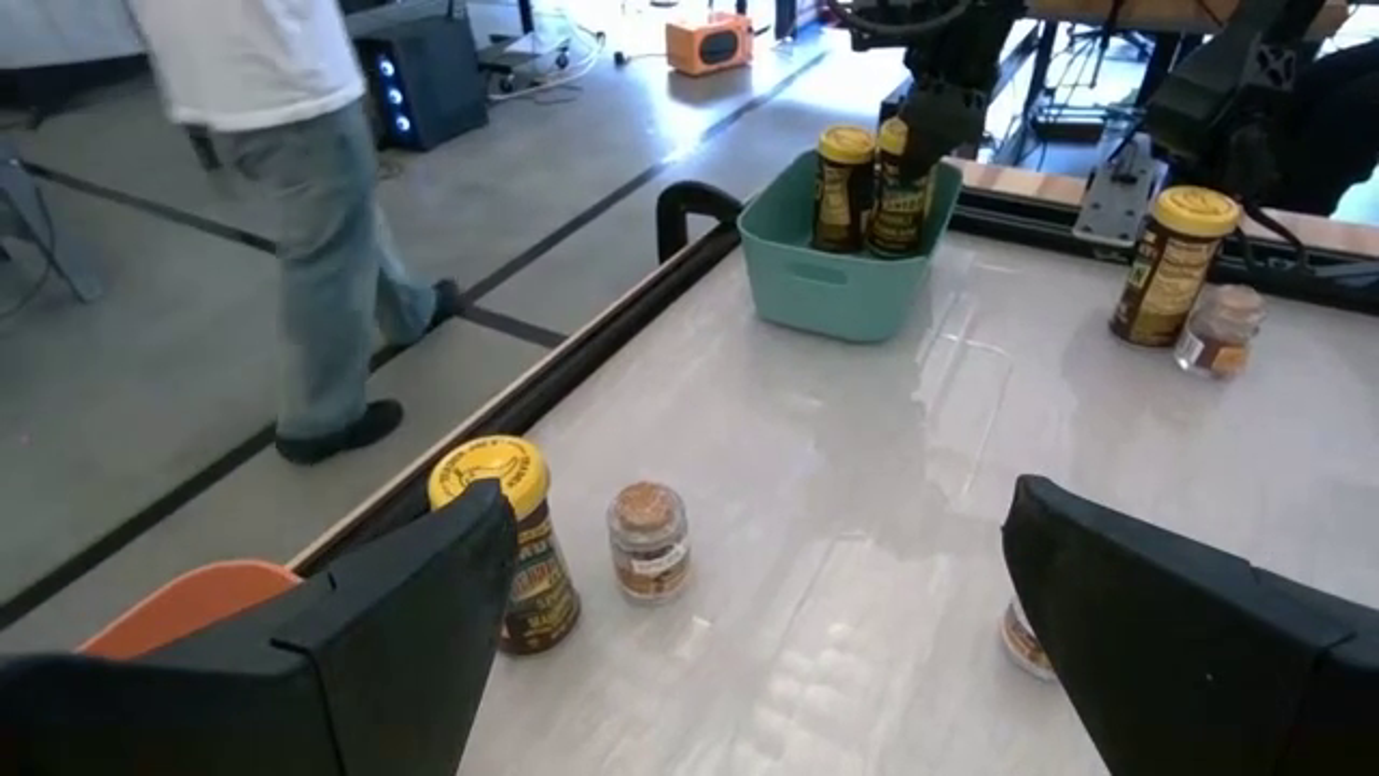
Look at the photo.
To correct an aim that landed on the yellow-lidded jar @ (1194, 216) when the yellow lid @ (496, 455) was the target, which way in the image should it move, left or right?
left
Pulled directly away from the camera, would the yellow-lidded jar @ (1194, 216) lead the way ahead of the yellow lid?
yes
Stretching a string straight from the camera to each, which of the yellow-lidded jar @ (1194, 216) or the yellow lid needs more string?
the yellow-lidded jar
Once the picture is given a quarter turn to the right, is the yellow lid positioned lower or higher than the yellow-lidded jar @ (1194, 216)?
higher
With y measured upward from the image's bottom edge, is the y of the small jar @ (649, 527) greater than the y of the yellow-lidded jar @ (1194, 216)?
no
